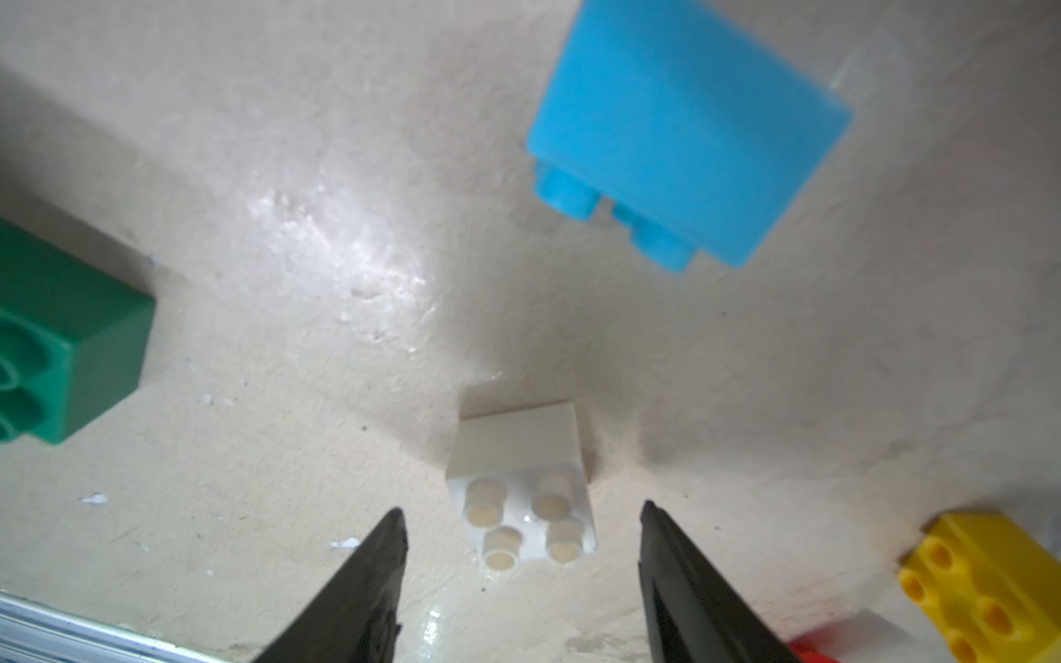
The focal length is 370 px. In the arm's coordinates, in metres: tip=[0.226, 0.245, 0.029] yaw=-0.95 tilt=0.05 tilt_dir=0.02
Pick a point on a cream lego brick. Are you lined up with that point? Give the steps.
Cream lego brick: at (514, 473)
Where the gripper would land: (527, 540)
Gap right in the image ≈ -0.003 m
Gap up in the image ≈ 0.023 m
Image right, in the arm's axes = (cos(yaw), sin(yaw)) = (cos(-0.95), sin(-0.95)) = (0.582, -0.813)
Image up, in the arm's axes = (-sin(yaw), cos(yaw)) = (0.813, 0.582)
Move = gap right · image right + gap up · image up = -0.003 · (0.582, -0.813) + 0.023 · (0.813, 0.582) = (0.017, 0.016) m
Target = tip + move = (0.226, 0.245) + (0.017, 0.016) = (0.243, 0.261) m
Distance to move = √(0.017² + 0.016²) = 0.023 m
Lined up (within 0.02 m)? 0.023 ≥ 0.02, so no
